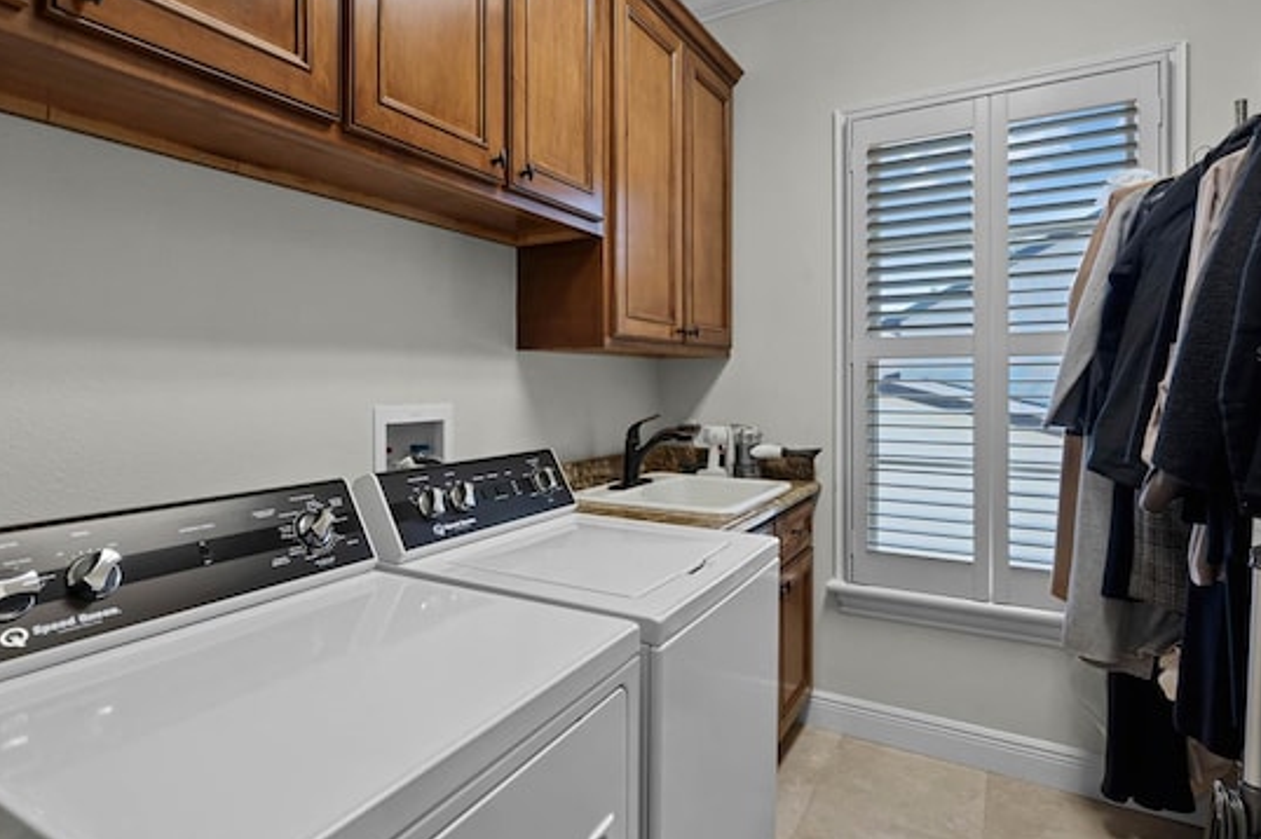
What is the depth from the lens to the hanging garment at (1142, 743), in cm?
188.6
